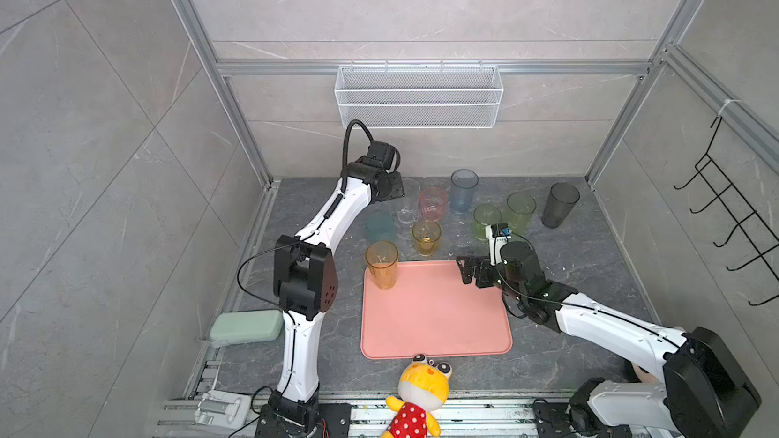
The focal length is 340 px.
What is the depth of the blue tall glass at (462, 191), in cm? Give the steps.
Edge pixels: (457, 214), (467, 168)
Physical size ≈ 15.3 cm
Apparent size = √((467 - 457)² + (214 - 168)²) = 47 px
Depth = focal length · physical size / apparent size = 340 · 15.3 / 47 = 110.7 cm
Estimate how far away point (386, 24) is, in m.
0.86
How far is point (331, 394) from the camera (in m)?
0.81
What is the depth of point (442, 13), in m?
0.85
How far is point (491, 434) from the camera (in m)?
0.74
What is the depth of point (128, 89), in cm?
67.2
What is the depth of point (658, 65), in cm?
92.5
